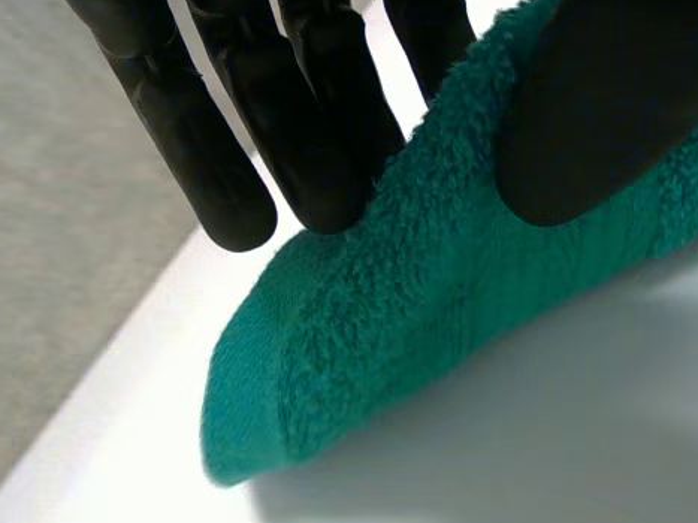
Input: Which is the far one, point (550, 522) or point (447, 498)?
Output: point (447, 498)
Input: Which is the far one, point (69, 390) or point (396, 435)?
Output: point (69, 390)
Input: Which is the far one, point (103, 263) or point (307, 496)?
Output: point (103, 263)
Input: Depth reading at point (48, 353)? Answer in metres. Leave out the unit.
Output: 0.485
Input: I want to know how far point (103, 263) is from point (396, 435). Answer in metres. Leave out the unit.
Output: 0.415
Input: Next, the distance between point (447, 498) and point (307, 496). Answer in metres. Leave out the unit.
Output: 0.051
